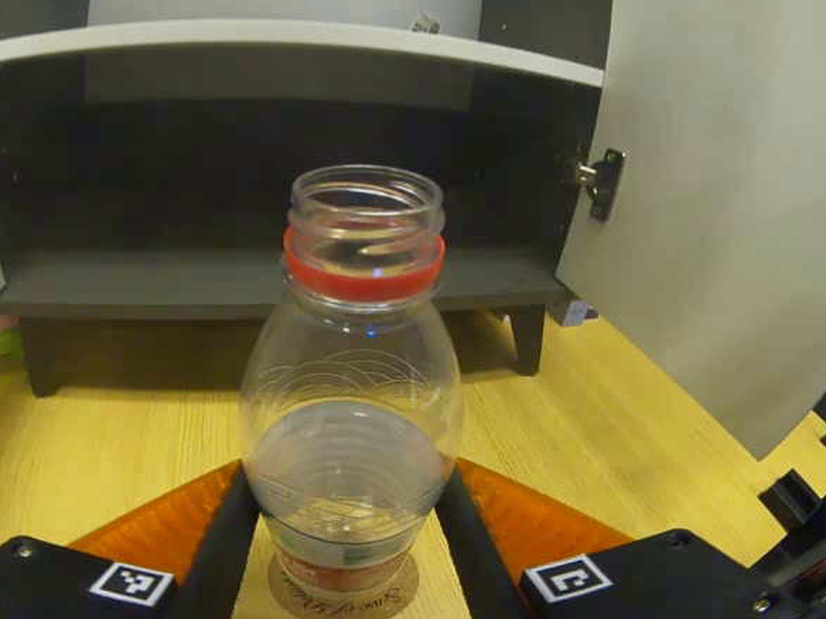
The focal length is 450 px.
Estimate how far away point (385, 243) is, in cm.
8.2
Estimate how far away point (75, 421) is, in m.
0.293
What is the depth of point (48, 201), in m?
0.349
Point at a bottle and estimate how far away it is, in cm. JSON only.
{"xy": [352, 383], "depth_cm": 9.3}
